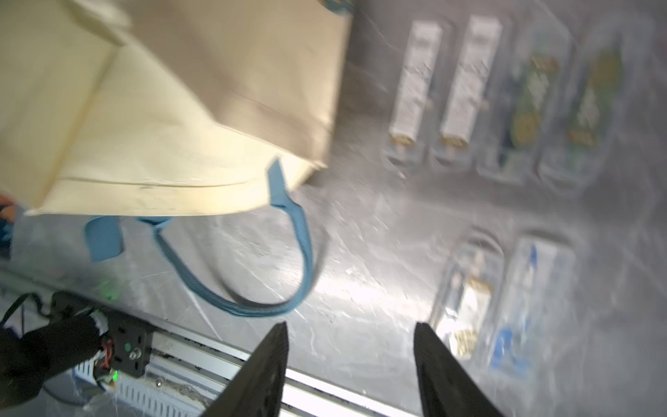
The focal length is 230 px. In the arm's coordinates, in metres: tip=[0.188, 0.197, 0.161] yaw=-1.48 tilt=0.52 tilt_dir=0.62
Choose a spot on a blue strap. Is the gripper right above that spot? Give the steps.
Blue strap: at (255, 310)
Spot straight below the gripper: (383, 251)
Gap right in the picture ≈ -0.158 m
Gap up in the picture ≈ -0.079 m
Picture right, in the arm's axes = (cos(yaw), sin(yaw)) = (cos(-1.48), sin(-1.48)) = (0.091, -0.996)
Picture up, in the arm's axes = (-sin(yaw), cos(yaw)) = (0.996, 0.091)
Move = gap right × picture right + gap up × picture up = -0.158 × (0.091, -0.996) + (-0.079) × (0.996, 0.091) = (-0.093, 0.150) m
Goal = tip + move = (0.188, 0.197) + (-0.093, 0.150) = (0.095, 0.347) m
Distance to move = √((-0.093)² + 0.150²) = 0.176 m
Lined up (within 0.02 m)? 0.176 ≥ 0.02, so no
